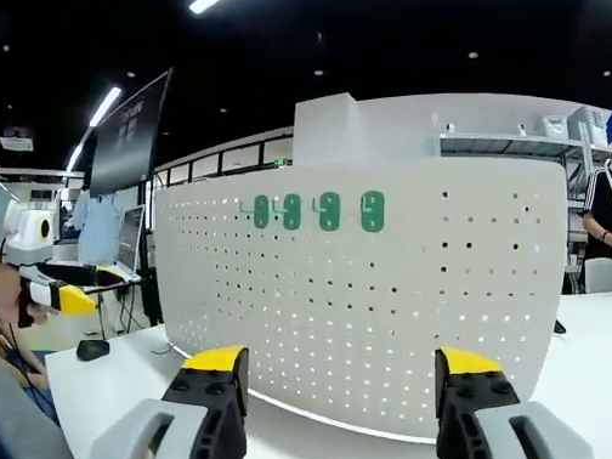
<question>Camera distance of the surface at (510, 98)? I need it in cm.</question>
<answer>185.7cm</answer>
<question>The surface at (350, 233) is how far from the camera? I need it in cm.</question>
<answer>28.5cm</answer>
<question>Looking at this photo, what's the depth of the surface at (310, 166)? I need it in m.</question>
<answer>0.309m</answer>
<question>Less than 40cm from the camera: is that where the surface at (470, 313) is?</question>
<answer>Yes</answer>
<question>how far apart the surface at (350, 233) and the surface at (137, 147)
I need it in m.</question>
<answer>0.732m</answer>
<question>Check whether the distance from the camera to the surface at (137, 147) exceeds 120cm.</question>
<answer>No</answer>
